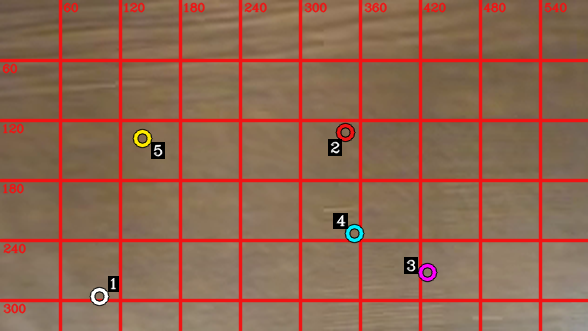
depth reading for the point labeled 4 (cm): 26
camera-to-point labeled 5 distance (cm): 26
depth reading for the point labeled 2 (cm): 25
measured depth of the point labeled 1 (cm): 28
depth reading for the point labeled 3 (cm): 26
